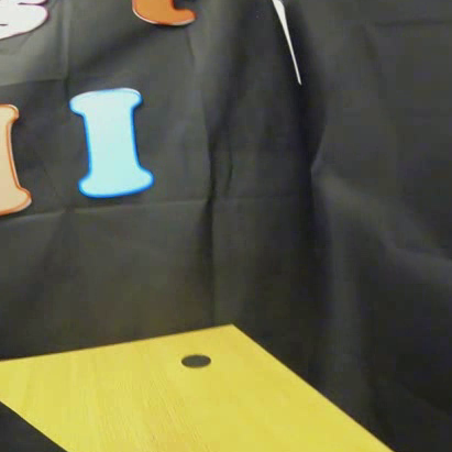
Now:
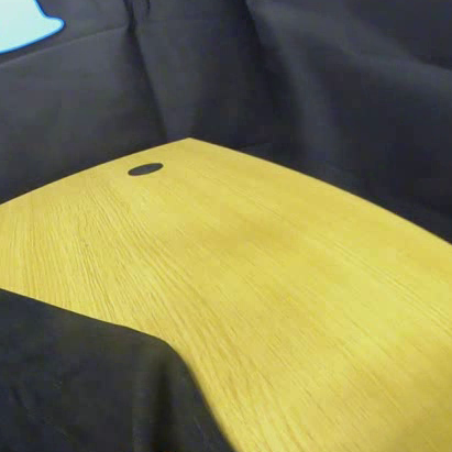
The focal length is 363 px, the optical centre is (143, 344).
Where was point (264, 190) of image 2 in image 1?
[288, 408]
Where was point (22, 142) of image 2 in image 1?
[91, 295]
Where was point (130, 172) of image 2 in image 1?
[183, 360]
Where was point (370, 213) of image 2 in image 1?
[362, 438]
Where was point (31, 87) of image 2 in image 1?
[112, 244]
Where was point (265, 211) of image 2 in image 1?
[285, 432]
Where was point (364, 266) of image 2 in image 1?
out of view
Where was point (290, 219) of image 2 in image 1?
[302, 442]
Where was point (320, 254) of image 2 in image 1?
out of view
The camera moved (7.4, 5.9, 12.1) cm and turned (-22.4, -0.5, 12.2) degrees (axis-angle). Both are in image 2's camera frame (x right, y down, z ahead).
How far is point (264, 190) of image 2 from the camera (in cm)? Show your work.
Same point in image 1: (288, 408)
Lens distortion: too large to triangulate
Estimated depth ≈ 34.5 cm
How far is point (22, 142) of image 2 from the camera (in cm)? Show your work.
Same point in image 1: (91, 295)
Lens distortion: too large to triangulate
Estimated depth ≈ 60.1 cm
